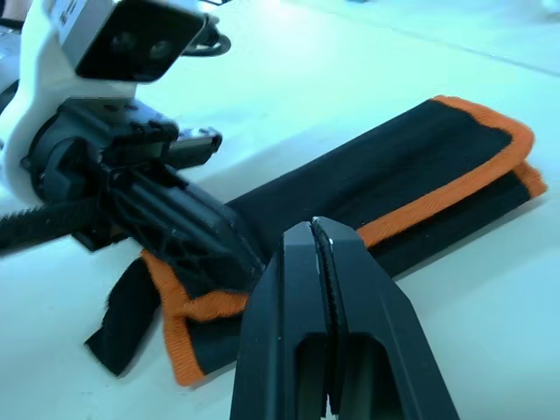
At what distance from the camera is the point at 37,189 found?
13.0 centimetres

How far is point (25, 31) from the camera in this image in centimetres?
12.0

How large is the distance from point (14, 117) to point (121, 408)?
0.367 feet

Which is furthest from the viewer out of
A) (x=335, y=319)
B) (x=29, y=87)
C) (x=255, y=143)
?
(x=255, y=143)

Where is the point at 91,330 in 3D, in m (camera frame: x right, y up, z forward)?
(-0.081, -0.051, 0.147)

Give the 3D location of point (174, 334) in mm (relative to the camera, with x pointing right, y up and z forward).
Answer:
(-39, -46, 129)

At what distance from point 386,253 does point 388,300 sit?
7.3 centimetres

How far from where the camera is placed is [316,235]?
3.24 inches

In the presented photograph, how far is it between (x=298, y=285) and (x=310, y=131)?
0.168 meters

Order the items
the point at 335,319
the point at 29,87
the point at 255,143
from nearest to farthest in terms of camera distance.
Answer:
1. the point at 335,319
2. the point at 29,87
3. the point at 255,143

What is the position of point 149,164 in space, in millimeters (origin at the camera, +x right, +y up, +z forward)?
(-54, 19, 141)

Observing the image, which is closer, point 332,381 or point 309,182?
point 332,381

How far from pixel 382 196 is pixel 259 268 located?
6.2 cm

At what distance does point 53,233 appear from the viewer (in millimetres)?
121

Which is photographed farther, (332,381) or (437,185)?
(437,185)

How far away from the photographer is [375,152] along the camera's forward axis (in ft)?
0.522

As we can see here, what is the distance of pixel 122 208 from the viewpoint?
0.419 feet

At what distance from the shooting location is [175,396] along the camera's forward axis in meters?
0.120

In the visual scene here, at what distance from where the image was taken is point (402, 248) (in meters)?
0.136

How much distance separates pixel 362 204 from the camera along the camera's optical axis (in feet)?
0.480

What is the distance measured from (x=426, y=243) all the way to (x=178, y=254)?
95 mm

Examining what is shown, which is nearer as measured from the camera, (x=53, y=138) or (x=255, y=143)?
(x=53, y=138)

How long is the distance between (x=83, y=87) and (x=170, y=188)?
50mm
